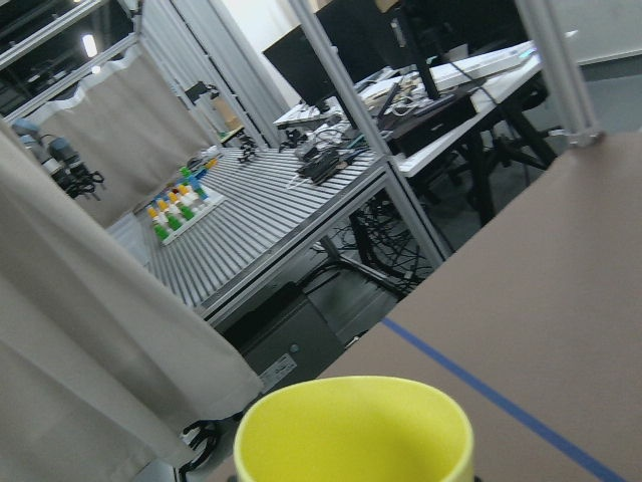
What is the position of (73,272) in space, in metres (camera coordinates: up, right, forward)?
(-0.048, -0.402, 0.756)

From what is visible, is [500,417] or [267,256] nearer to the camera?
[500,417]

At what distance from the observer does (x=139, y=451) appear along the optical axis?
882 mm

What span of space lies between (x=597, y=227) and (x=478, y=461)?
0.29m

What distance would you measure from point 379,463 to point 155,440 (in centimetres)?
78.6

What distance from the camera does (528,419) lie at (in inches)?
15.42

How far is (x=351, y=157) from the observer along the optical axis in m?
1.17

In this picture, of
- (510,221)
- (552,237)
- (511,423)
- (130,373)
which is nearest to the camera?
(511,423)

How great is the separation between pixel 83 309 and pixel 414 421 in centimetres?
76.7

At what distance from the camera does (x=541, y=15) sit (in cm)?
64.3

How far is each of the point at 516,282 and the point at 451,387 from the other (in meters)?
0.14

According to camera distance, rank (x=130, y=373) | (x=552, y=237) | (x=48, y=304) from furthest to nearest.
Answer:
(x=130, y=373)
(x=48, y=304)
(x=552, y=237)

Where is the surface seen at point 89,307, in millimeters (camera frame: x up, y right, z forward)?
(-110, -393, 791)

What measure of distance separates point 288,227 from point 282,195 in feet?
0.72

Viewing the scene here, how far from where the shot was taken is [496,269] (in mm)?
551

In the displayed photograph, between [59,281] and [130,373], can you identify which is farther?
[130,373]

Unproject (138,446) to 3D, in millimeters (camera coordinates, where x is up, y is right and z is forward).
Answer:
(-385, -345, 880)

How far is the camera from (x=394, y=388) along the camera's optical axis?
6.59 inches

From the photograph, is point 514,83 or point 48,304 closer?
point 48,304

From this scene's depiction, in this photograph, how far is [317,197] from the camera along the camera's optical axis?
1.11m

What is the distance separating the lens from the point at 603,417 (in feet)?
1.18

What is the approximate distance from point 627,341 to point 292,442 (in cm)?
35.3

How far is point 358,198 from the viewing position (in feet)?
3.52
